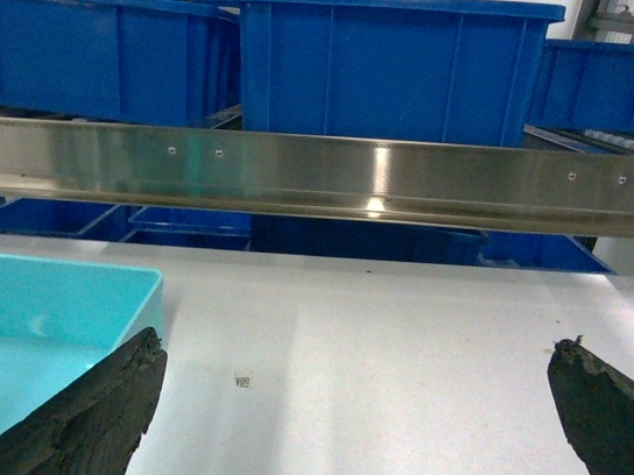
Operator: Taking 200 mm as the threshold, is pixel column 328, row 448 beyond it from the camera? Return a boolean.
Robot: true
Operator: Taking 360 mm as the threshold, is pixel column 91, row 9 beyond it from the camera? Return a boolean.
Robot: true
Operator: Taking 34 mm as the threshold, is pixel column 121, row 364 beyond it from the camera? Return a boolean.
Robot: true
